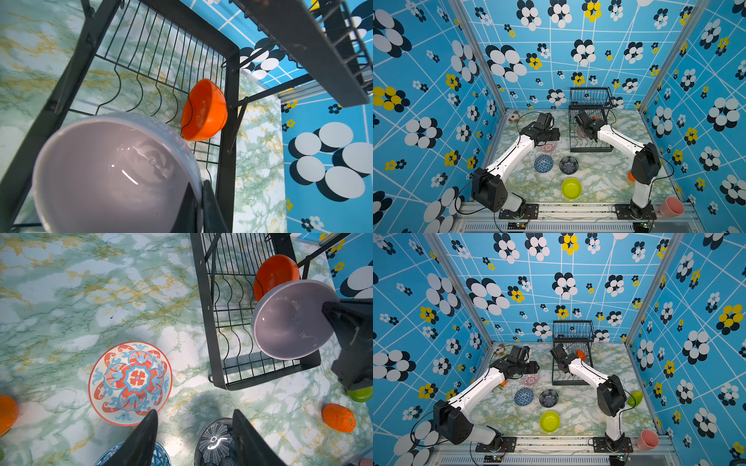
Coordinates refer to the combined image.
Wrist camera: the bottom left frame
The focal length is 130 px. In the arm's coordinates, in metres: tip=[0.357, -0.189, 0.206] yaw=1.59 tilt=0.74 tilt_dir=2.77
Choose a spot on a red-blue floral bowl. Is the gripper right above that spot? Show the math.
Red-blue floral bowl: pixel (130, 382)
Where the gripper would land: (166, 390)
Offset right in the picture ≈ -0.064 m
Offset up in the picture ≈ 0.011 m
Picture right, in the arm's axes = (cos(yaw), sin(yaw)) = (cos(1.59), sin(1.59)) = (-0.019, 1.000)
Picture up, in the arm's axes = (-sin(yaw), cos(yaw)) = (-1.000, -0.019)
Move = offset right × picture right + offset up × picture up = -0.064 × (-0.019, 1.000) + 0.011 × (-1.000, -0.019) = (-0.010, -0.064) m
Goal = tip + move = (0.357, -0.189) + (-0.010, -0.064) = (0.347, -0.253) m
Distance to move = √((-0.010)² + (-0.064)²) = 0.065 m
Lined up (within 0.02 m)? 0.065 ≥ 0.02, so no
